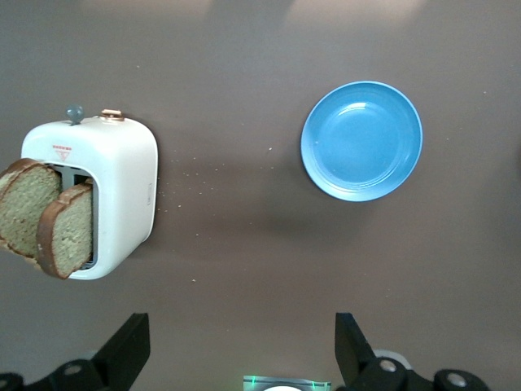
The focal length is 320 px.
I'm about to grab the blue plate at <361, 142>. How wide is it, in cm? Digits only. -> 19.7
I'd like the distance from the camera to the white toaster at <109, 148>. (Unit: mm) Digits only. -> 406
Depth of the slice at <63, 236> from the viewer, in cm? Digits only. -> 37.8
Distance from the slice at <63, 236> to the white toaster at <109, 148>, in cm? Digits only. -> 12.1
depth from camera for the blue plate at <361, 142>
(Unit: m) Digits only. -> 0.539
